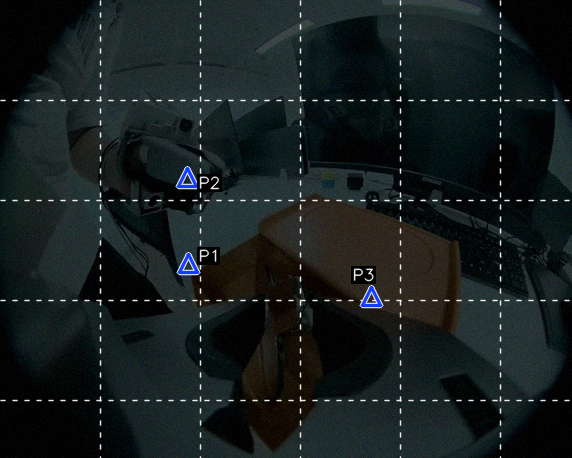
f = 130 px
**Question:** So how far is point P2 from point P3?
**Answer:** 19.2 centimetres

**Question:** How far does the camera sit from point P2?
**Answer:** Approximately 9.9 centimetres.

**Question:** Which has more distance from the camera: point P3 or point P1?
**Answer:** Point P1 sits farther back.

